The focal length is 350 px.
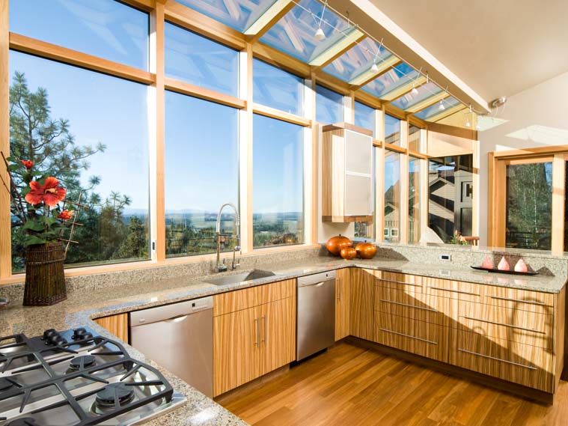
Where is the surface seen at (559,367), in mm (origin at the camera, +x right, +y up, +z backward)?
(2096, -1175, -2723)

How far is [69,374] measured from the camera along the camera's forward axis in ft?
3.13

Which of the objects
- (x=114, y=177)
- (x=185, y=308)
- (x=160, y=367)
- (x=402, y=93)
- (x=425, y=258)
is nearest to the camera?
(x=160, y=367)

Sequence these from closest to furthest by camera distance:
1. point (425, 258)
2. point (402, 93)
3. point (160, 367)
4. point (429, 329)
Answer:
point (160, 367)
point (429, 329)
point (425, 258)
point (402, 93)

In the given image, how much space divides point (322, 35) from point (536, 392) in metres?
3.08

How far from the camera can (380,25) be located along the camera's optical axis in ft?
10.0

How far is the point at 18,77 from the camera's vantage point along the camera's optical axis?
6.98 ft

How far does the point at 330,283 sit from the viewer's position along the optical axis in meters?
3.33

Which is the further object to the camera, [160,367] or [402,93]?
[402,93]

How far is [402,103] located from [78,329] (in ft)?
17.4

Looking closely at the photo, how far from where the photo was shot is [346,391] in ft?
8.84

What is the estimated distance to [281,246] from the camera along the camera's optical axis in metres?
3.83

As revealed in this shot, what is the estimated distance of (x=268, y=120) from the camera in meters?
3.72

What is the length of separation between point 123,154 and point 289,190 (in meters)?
1.86

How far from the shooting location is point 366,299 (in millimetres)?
3496

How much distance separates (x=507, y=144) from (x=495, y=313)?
423 centimetres

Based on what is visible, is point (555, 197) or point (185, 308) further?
point (555, 197)

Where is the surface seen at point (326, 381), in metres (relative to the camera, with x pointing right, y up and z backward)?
(0.34, -1.35, -2.84)

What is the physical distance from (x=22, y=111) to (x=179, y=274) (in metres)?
1.50

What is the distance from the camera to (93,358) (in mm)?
1104

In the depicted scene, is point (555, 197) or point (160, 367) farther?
point (555, 197)

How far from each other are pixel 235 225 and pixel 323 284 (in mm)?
1010

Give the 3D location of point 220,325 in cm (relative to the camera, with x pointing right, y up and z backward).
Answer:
(-43, -76, -239)
